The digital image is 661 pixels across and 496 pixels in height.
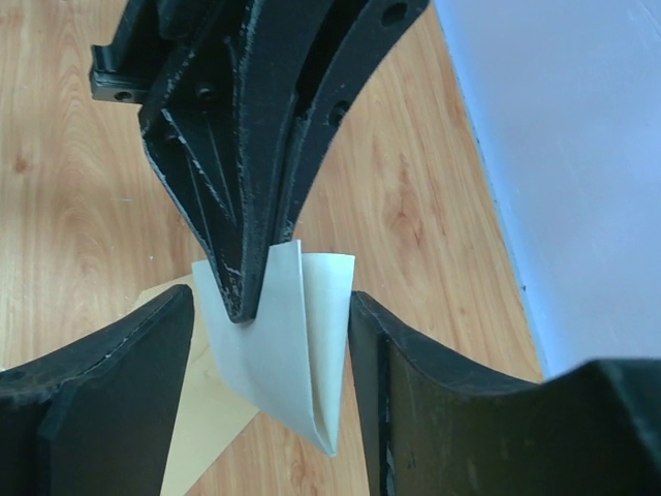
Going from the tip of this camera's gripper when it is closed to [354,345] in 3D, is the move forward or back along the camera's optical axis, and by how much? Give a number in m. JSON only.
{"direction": "back", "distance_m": 0.030}

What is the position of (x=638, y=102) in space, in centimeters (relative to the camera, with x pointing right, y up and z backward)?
(32.0, 15.2, -49.3)

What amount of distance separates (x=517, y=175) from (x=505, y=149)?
43mm

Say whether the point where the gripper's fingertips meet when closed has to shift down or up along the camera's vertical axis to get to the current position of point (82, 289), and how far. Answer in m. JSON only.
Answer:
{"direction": "down", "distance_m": 0.024}

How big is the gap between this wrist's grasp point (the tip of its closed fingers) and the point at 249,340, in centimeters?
2.4

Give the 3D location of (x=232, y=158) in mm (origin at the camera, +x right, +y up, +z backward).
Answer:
(-33, 30, -147)

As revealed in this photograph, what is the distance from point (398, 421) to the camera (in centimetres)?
7.6

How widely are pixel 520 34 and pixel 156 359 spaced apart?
2.182 feet

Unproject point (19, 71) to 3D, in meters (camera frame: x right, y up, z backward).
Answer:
(-0.339, 0.192, -0.446)

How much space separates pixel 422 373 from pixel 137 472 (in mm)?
62

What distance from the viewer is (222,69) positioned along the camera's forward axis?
13.2cm

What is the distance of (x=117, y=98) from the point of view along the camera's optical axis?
5.98 inches

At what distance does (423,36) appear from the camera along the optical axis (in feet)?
2.297

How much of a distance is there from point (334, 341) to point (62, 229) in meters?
0.394

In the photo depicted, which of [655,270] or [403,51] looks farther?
[403,51]

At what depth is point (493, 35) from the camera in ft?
2.134

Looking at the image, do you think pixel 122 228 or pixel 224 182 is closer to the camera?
pixel 224 182

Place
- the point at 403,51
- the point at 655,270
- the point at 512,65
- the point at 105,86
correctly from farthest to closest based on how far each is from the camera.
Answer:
the point at 403,51
the point at 512,65
the point at 655,270
the point at 105,86

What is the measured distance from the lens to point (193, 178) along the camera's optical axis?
16.1 centimetres

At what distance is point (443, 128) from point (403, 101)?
2.79 inches

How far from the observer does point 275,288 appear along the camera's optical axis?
0.485ft

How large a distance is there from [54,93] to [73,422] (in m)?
0.513

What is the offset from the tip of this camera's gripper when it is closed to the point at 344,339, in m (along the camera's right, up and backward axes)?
(0.025, -0.011, 0.009)

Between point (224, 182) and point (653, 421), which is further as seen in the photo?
point (224, 182)

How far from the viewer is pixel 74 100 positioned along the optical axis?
0.461 meters

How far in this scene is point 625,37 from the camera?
1.637ft

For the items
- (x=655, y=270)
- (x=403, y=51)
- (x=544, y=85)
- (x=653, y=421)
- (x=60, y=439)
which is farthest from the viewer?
(x=403, y=51)
